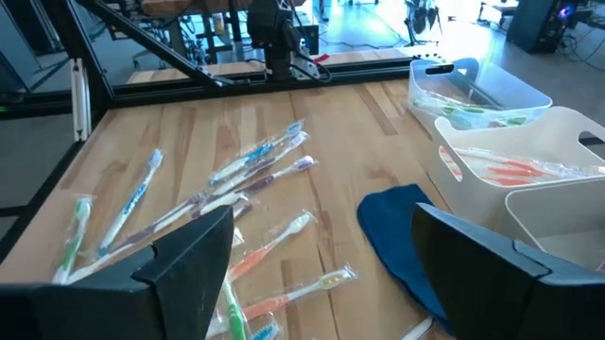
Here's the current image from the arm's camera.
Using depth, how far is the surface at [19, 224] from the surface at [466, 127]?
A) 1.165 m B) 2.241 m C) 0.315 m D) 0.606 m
D
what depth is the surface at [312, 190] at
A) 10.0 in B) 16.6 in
B
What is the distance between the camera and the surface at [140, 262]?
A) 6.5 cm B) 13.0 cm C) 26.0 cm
A
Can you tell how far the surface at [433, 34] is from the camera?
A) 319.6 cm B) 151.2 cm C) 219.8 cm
A
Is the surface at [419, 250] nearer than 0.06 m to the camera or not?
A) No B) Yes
A
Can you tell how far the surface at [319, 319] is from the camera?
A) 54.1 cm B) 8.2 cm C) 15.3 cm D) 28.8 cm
D
